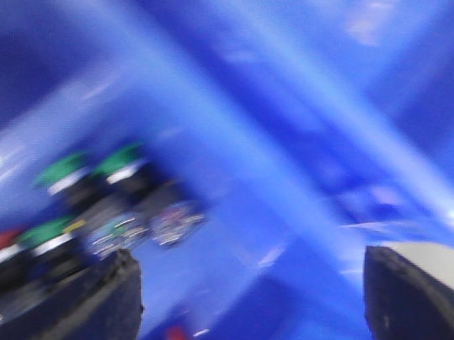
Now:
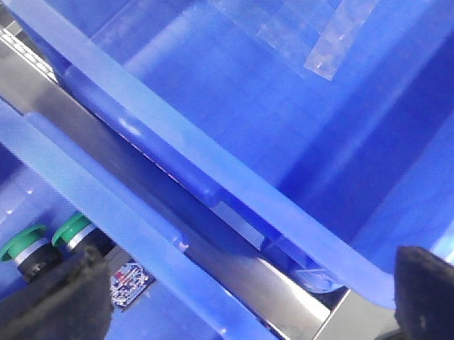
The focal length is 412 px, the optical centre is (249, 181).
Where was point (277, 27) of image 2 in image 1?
out of view
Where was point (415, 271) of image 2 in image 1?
on the gripper
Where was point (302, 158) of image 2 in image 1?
hidden
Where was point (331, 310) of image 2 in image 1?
hidden
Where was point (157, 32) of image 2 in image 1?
out of view
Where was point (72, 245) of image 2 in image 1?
[127, 175]
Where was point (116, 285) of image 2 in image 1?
[171, 221]
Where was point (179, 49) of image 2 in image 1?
out of view
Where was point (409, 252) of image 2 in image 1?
on the gripper
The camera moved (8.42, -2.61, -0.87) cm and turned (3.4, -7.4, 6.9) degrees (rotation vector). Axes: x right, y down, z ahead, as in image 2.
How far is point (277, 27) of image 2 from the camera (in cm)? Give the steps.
In image 1: out of view, so can't triangulate
Estimated depth ≈ 39.9 cm
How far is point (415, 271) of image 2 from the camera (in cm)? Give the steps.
In image 1: it moves with the camera, so can't triangulate
Estimated depth ≈ 9.2 cm
